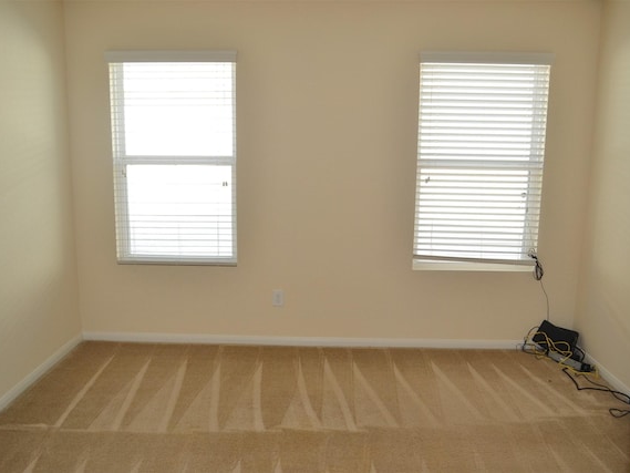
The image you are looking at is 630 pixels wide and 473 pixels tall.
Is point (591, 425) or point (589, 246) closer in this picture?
point (591, 425)

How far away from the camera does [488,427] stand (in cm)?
268

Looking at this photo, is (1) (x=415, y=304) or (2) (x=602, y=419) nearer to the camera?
(2) (x=602, y=419)

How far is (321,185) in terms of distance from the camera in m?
3.56

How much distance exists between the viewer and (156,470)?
228cm

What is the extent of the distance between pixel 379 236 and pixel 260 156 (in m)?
1.02

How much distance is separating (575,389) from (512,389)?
1.30 ft

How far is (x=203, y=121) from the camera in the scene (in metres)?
3.47

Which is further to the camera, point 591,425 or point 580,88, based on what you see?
point 580,88

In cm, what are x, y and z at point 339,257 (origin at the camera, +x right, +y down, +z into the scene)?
(18, 15, 363)

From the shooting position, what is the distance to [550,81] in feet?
11.3

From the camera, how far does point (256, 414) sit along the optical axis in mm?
2755

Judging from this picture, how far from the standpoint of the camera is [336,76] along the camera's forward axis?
11.3 feet

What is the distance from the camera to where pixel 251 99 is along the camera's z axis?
11.4ft

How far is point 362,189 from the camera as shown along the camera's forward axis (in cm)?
356

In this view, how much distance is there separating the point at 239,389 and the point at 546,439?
5.62 ft

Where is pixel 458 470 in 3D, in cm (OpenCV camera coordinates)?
(67, 109, 233)

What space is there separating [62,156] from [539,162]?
3317mm

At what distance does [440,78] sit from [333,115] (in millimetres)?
767

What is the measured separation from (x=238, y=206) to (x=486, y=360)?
80.9 inches

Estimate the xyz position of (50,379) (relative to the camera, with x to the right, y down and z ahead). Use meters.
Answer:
(-1.66, 0.90, 3.11)
